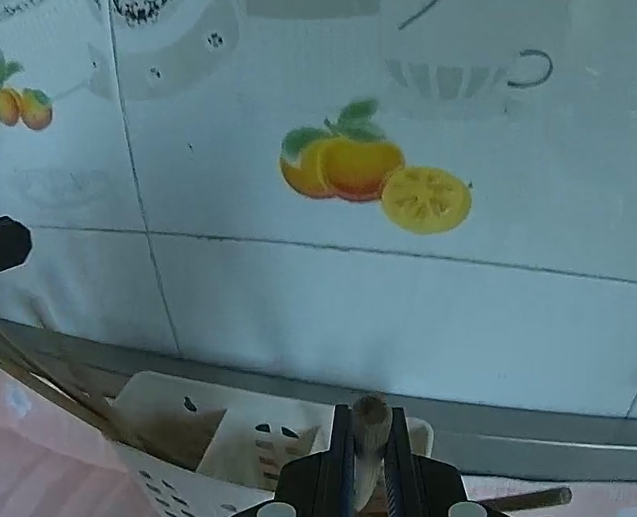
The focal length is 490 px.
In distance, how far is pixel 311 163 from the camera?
0.251 meters

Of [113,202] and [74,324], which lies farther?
[74,324]

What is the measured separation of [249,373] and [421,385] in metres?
0.124

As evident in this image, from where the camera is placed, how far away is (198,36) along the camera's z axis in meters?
0.230

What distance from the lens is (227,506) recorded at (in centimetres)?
25.2

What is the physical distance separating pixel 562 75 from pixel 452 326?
15.6 cm

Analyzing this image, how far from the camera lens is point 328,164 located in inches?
9.79

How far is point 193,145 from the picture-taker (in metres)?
0.264

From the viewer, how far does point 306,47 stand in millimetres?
220

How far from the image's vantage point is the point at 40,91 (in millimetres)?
272

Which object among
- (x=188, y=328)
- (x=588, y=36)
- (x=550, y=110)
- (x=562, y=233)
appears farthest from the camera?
(x=188, y=328)

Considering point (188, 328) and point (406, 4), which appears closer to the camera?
point (406, 4)

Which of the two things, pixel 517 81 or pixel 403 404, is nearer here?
pixel 517 81

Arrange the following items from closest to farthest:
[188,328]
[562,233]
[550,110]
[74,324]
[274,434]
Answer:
[550,110] < [562,233] < [274,434] < [188,328] < [74,324]

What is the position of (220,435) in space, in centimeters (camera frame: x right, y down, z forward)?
(-6.2, 10.9, 28.6)

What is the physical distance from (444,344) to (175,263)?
0.590 ft

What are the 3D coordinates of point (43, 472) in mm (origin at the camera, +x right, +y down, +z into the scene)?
(-275, 199, 388)

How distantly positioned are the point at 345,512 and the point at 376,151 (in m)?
0.190

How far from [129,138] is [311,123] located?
115 mm

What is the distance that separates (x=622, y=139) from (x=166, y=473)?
302mm

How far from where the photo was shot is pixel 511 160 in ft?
0.719

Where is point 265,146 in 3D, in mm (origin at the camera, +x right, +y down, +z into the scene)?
(-29, -59, 253)

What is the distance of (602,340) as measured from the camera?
0.828 feet
